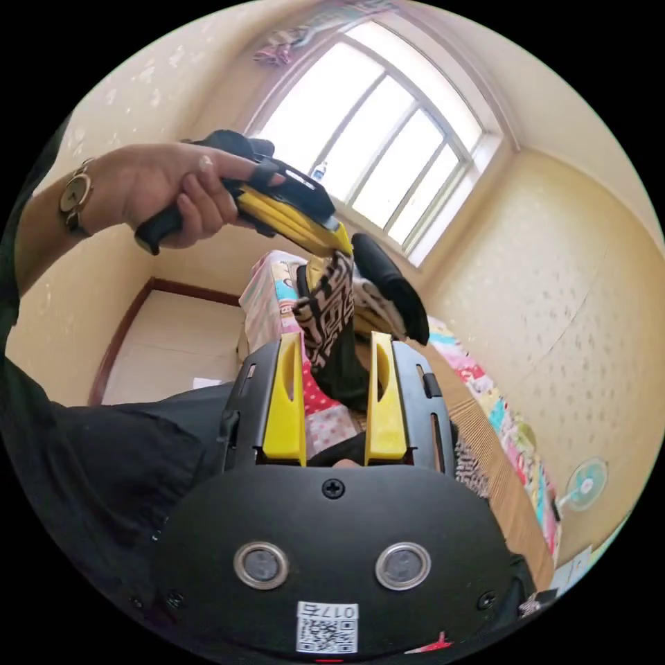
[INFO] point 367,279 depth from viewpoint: 0.645 m
